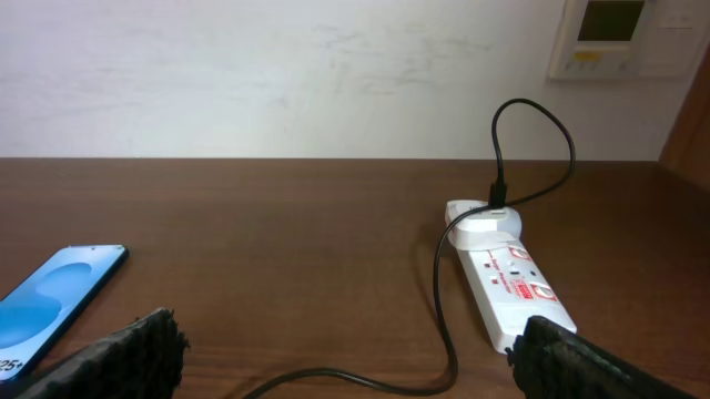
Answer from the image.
- gripper pushed 30 cm where it points... still short of the phone located at (40, 308)? Yes or no?
- no
- How much left-right adjustment before the fingers are lined up with the phone located at (40, 308)?
- 27.3 cm left
